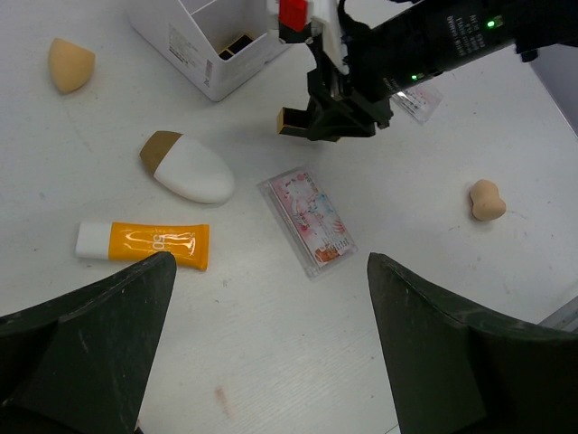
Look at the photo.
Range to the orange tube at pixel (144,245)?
32.8 centimeters
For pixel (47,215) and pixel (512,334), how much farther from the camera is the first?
26.5 centimeters
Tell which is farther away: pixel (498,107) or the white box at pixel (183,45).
Pixel (498,107)
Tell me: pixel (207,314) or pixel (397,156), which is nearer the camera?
Pixel (207,314)
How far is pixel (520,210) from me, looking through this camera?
50.8 centimeters
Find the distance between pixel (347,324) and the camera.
38.0 centimeters
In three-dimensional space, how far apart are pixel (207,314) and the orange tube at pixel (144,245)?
8.8 centimeters
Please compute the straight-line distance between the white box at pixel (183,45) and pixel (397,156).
29.4 centimeters
